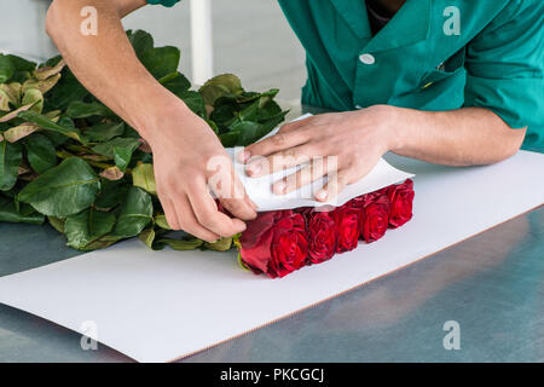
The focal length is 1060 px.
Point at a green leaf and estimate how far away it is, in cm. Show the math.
Position in the image: (63, 189)
Edges: (21, 201), (98, 178)
Span in the image = sqrt((98 - 21)^2 + (201 - 178)^2) = 80 px
Actual span: about 10.3 cm
Depth = focal length * actual span / span in the image = 1060 * 10.3 / 80 = 136.5 cm
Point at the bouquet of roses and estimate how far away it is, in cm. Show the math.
Position in the image: (322, 230)
Edges: (239, 256), (412, 201)
Span in the image = sqrt((412 - 239)^2 + (256 - 201)^2) = 182 px
Actual span: about 22.3 cm
Depth = focal length * actual span / span in the image = 1060 * 22.3 / 182 = 129.9 cm
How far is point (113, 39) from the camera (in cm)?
146.3
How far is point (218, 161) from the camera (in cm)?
126.0
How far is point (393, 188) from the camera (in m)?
1.402
